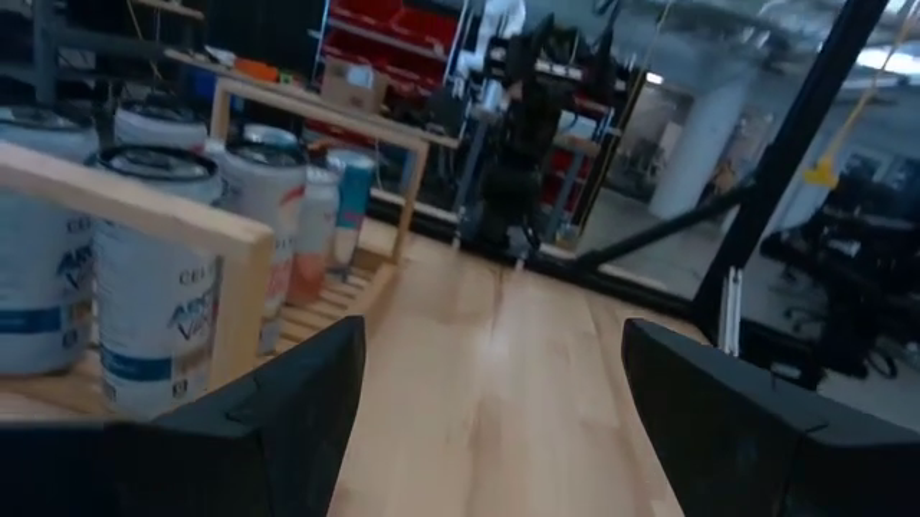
**Question:** Estimate the left/right move needed to align the gripper with the can seen at (154, 273).
A: right by 0.169 m
B: left by 0.169 m
**Answer:** B

**Question:** In the approach direction, what's the distance between the fingertips and the can seen at (154, 273)?
A: 0.036 m
B: 0.123 m
C: 0.067 m
**Answer:** B

